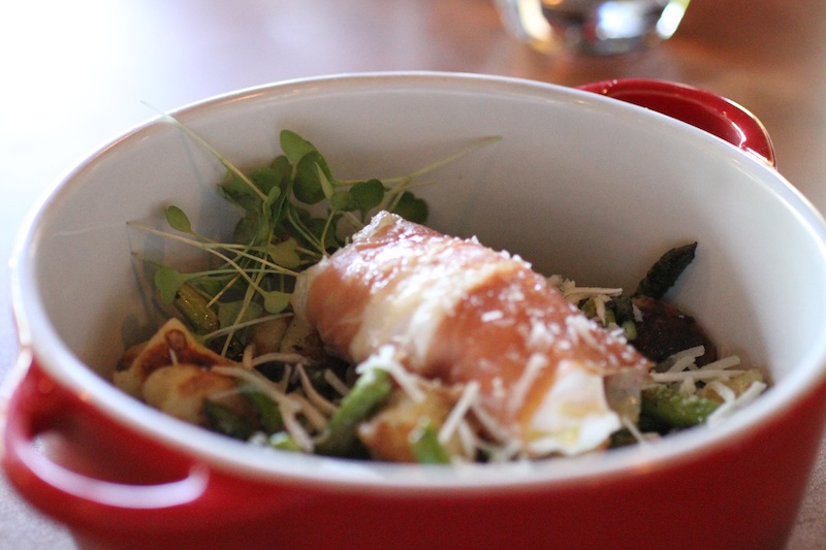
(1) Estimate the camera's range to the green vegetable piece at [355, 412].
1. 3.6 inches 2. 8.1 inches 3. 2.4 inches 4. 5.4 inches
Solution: 2.
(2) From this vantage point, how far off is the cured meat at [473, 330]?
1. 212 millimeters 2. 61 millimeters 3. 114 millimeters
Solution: 1.
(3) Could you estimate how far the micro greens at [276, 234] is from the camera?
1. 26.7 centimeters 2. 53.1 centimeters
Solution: 1.
